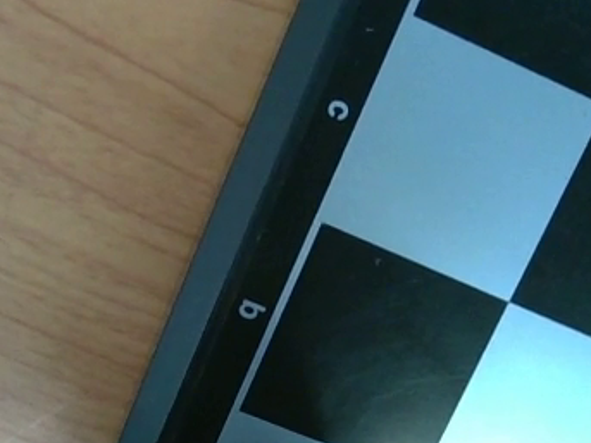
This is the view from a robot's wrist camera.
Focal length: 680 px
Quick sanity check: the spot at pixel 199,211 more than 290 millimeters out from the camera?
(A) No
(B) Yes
(A) No
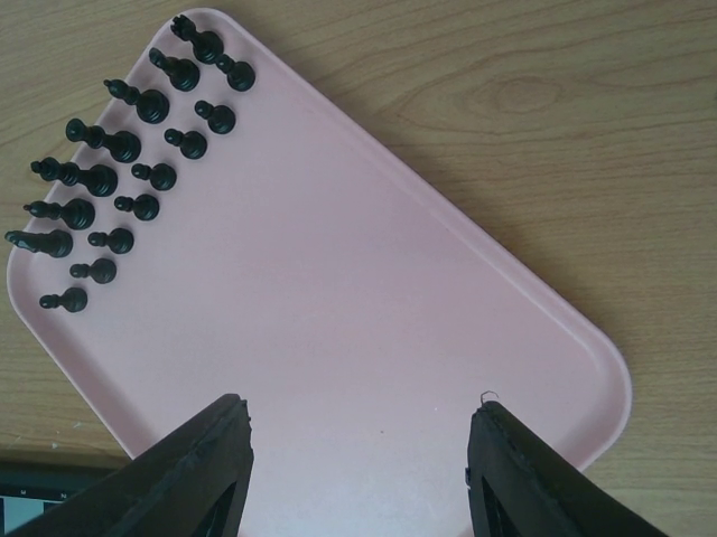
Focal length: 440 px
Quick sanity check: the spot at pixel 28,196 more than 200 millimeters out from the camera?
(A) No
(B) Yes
(B) Yes
